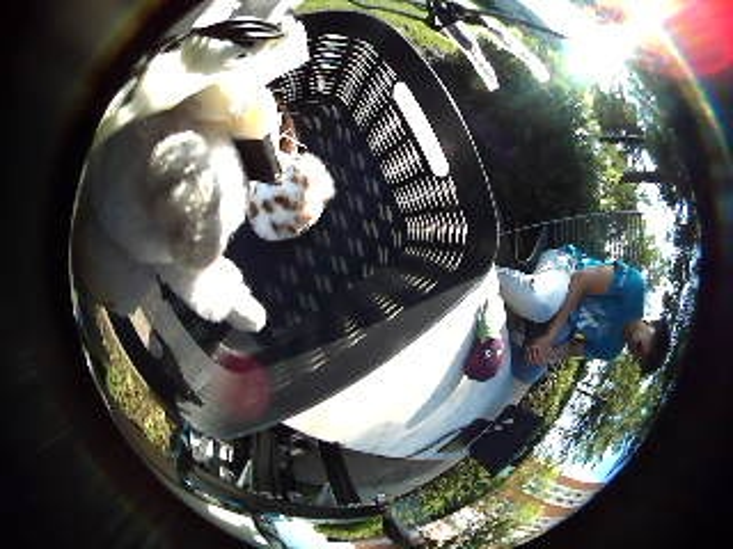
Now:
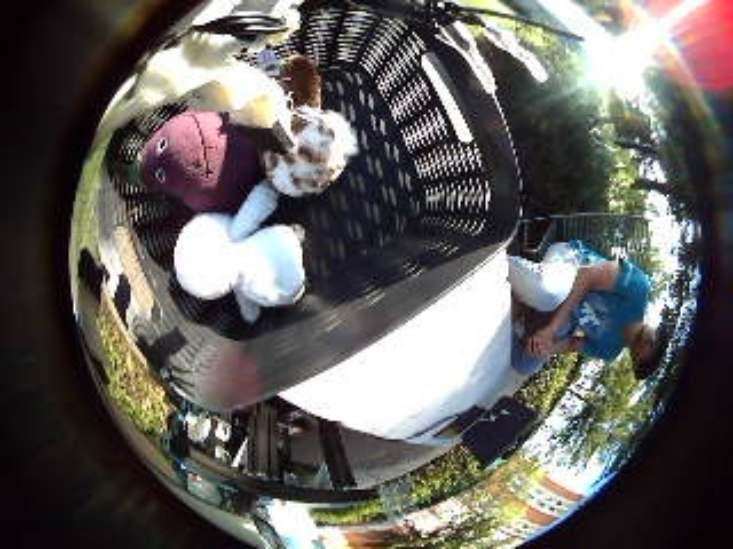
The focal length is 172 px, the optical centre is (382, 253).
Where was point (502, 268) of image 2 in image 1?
[492, 287]
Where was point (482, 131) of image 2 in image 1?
[458, 163]
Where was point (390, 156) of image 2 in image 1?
[370, 190]
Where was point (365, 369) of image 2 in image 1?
[360, 395]
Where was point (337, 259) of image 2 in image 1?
[324, 294]
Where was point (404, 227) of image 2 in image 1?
[387, 259]
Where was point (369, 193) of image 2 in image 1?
[351, 228]
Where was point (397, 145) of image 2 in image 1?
[376, 178]
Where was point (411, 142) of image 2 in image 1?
[389, 176]
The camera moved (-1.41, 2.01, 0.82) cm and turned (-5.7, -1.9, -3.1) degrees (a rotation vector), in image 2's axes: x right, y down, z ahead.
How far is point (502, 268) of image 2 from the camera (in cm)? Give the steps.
Match in image 1: (492, 287)
Lens distortion: too large to triangulate
Depth ≈ 38.7 cm
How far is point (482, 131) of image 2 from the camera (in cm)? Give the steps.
Match in image 1: (458, 163)
Lens distortion: too large to triangulate
Depth ≈ 11.9 cm
